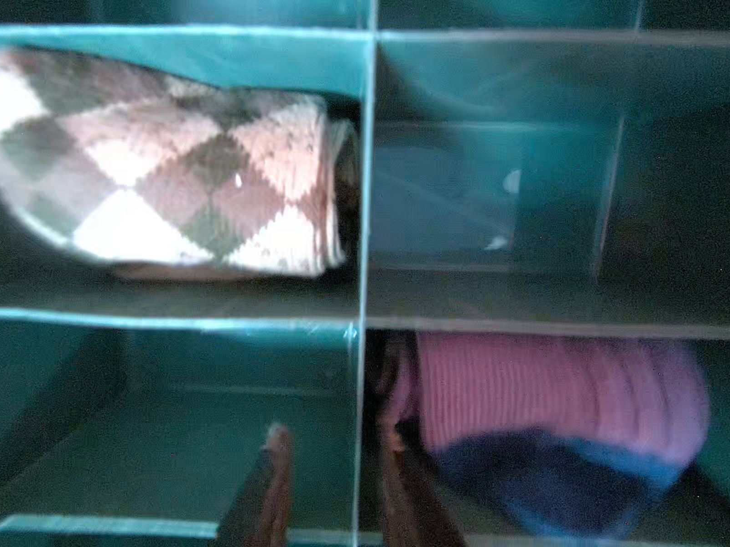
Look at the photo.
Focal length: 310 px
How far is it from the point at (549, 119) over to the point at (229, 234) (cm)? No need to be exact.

13

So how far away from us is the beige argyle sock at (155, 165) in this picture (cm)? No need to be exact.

8

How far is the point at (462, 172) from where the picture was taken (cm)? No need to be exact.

14

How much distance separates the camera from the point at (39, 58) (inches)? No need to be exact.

3

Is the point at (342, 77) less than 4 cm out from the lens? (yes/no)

No

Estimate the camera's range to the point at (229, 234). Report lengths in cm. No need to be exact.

9

